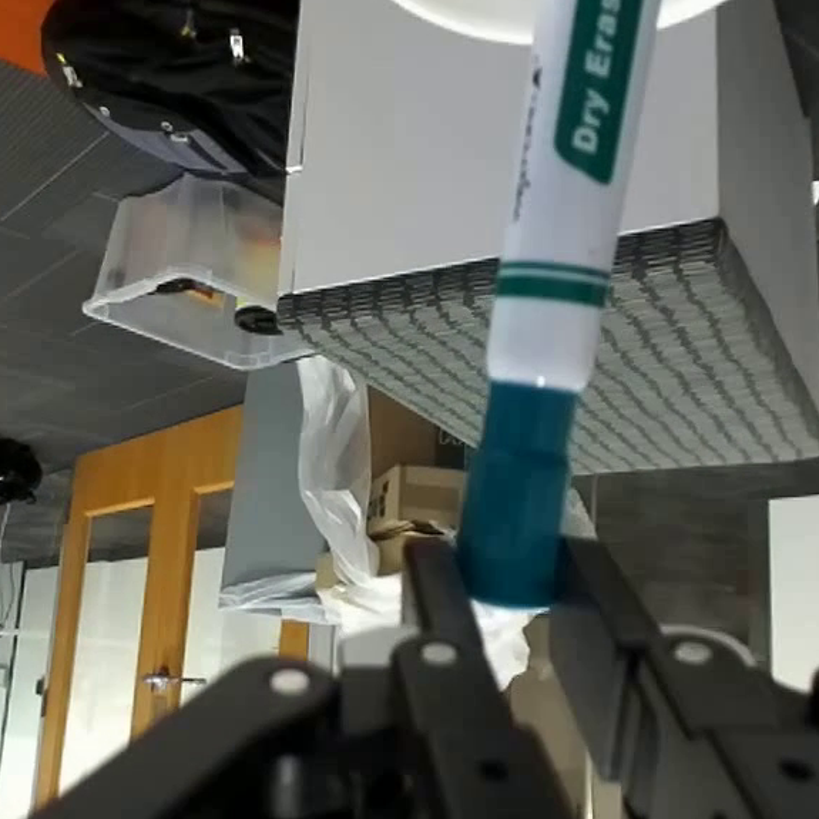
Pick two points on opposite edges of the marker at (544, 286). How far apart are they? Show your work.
True span ≈ 1.7 cm
Edge pixels: (496, 279), (607, 297)
Span in pixels = √((607 − 496)² + (297 − 279)²) = 112 px
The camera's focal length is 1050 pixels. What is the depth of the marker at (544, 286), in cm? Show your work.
Depth = focal length × true span / span in pixels = 1050 × 1.7 / 112 = 15.9 cm
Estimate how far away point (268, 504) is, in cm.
287.6
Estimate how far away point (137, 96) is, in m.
1.468
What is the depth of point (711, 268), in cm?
93.8
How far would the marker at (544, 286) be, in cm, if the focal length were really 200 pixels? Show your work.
Depth = focal length × true span / span in pixels = 200 × 1.7 / 112 = 3.0 cm
